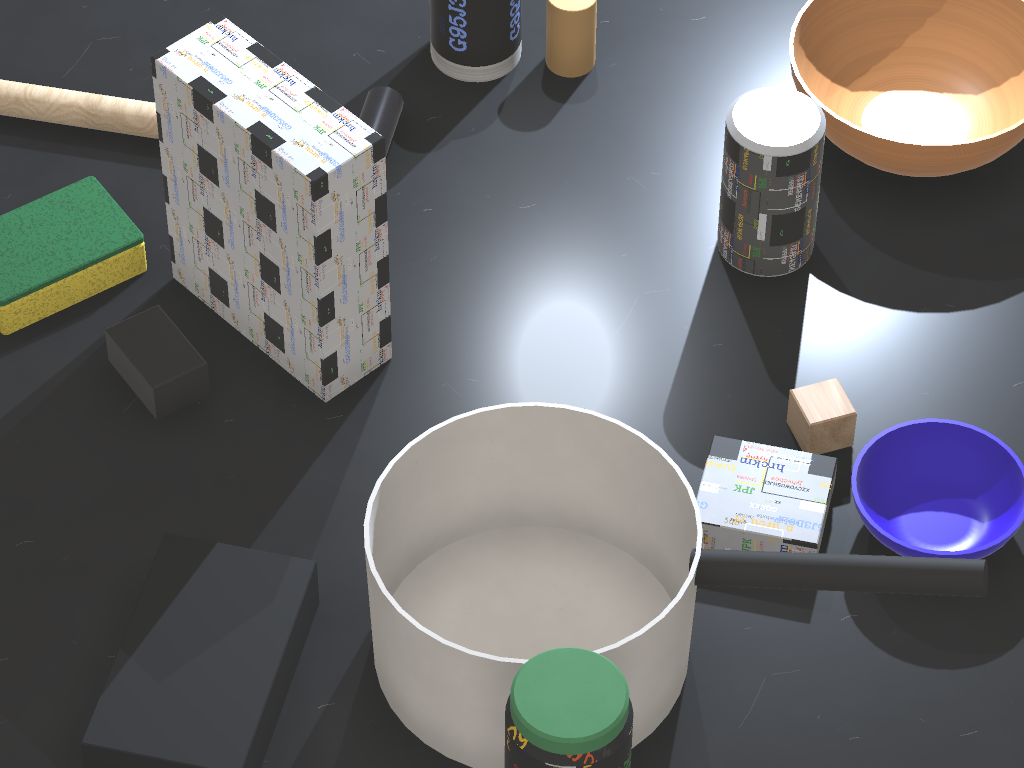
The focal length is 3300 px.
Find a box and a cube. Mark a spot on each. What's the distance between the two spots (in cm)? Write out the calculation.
Box: at (275, 206), depth ≈ 206.9 cm
Cube: at (821, 417), depth ≈ 211.4 cm
Gap across the image ≈ 37.1 cm
Depth gap = 211.4 − 206.9 = 4.5 cm
Straight-line distance = √(gap across the image² + depth gap²) = √(37.1² + 4.5²) = 37.4 cm
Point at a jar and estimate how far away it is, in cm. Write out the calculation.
Pixel: (568, 713)
Opposite edges: (505, 707), (632, 707)
Size in pixels = 632 − 505 = 127 px
True size ≈ 7.0 cm
Depth = focal length × true size / size in pixels = 3300 × 7.0 / 127 = 181.9 cm
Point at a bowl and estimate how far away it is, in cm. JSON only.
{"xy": [939, 489], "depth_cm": 211.2}
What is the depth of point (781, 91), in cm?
218.9
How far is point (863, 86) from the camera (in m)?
2.361
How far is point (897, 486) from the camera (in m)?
2.111
